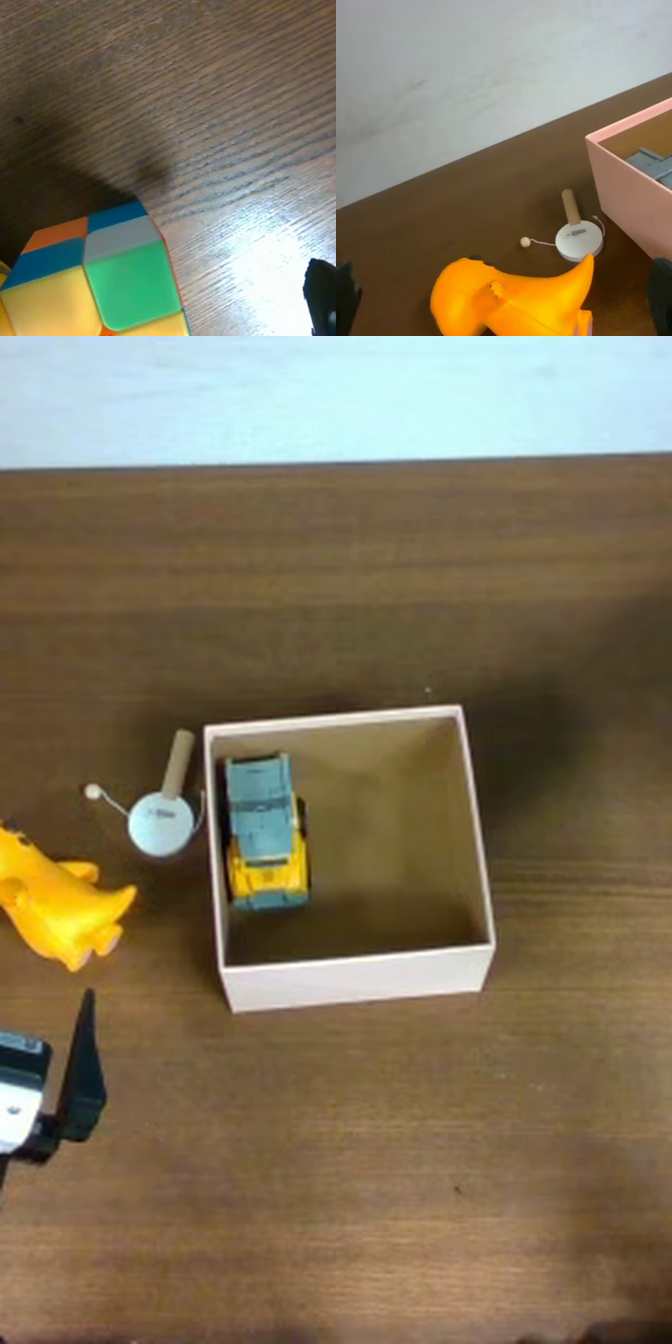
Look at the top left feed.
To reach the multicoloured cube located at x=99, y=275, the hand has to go left.
